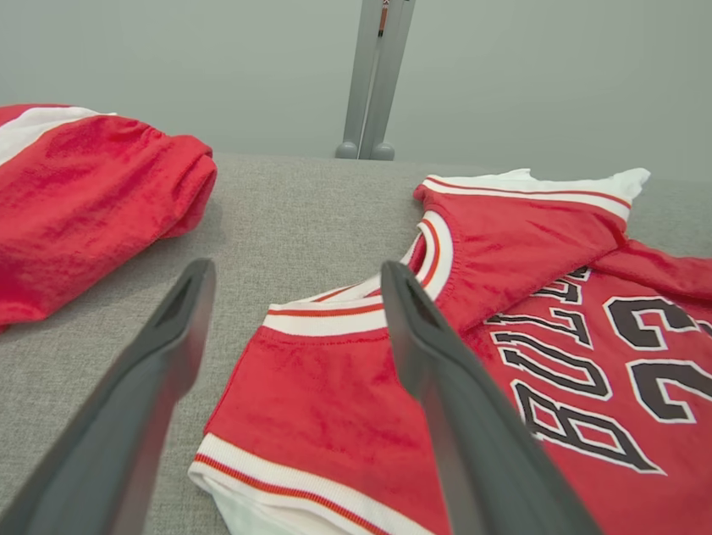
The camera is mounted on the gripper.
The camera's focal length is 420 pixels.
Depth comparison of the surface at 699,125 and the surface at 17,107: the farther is the surface at 699,125.
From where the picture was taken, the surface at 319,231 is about 30.8 centimetres away.
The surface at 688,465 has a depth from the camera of 21.0 centimetres.
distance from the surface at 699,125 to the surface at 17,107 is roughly 106.2 centimetres
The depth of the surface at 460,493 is 6.6 centimetres.
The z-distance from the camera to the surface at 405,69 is 67.8 centimetres.
